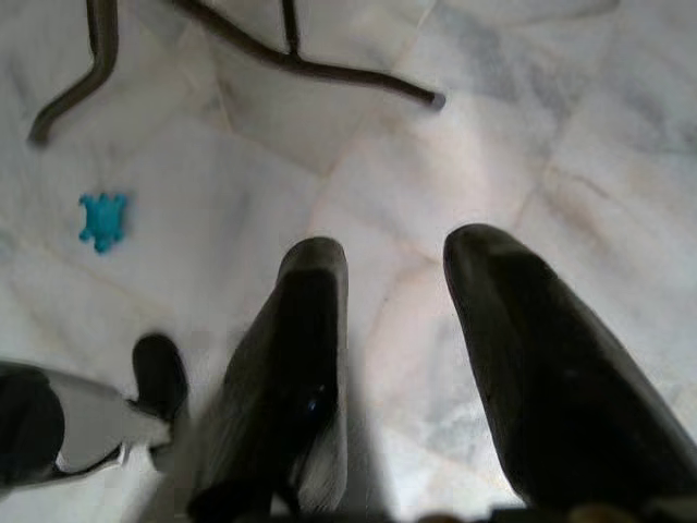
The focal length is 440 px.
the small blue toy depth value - 651 mm
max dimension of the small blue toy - 90 mm
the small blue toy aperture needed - 58 mm
